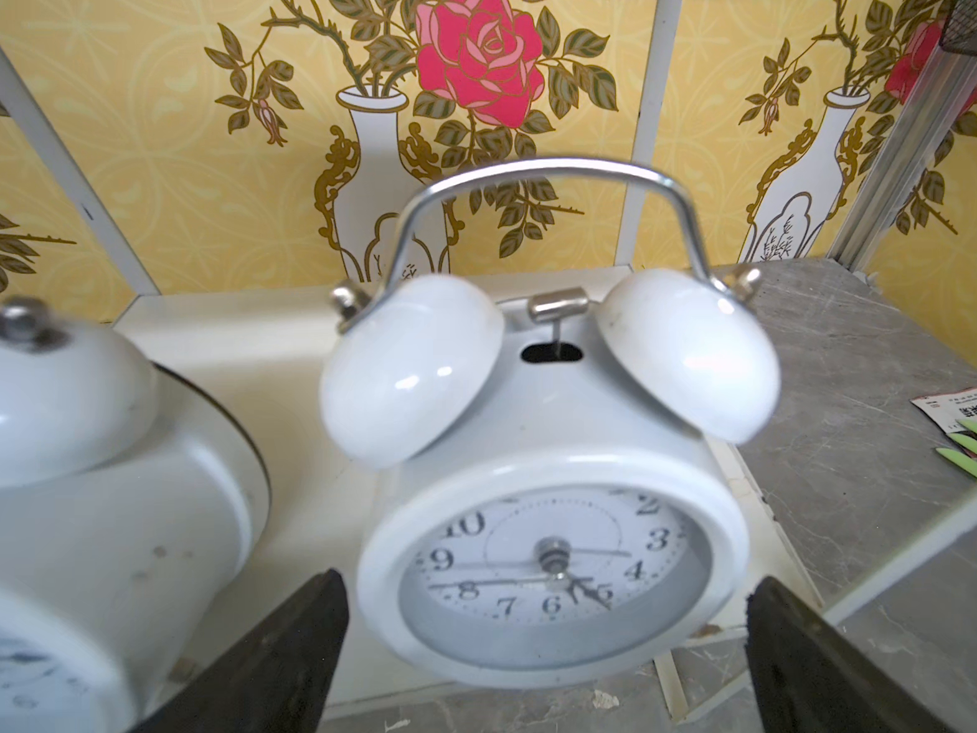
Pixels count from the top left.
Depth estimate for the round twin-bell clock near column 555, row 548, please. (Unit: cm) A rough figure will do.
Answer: 9
